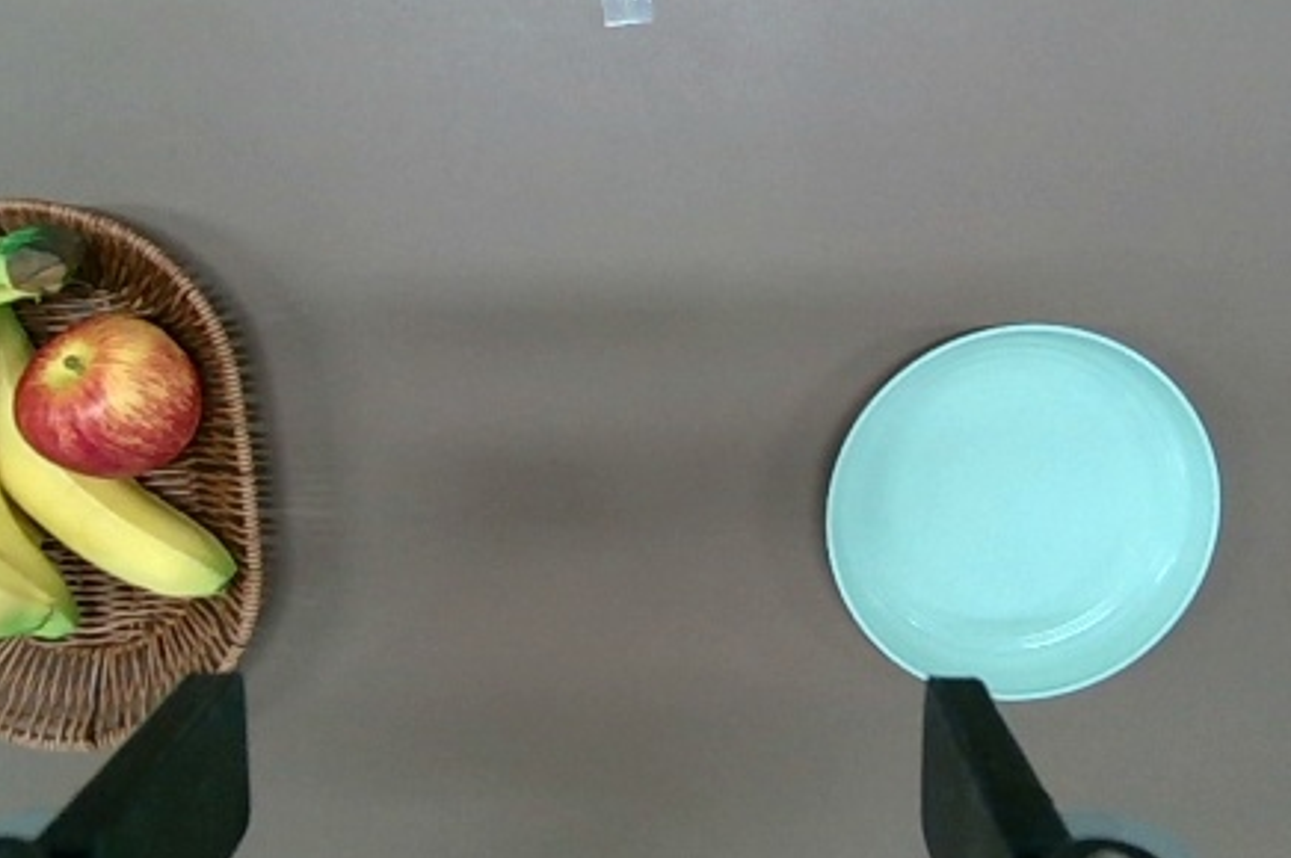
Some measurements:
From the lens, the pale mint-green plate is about 59.1 centimeters away.
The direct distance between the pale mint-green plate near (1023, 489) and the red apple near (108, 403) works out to 44.4 centimeters.
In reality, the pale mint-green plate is 19.6 centimeters wide.
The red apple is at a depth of 50.9 centimeters.
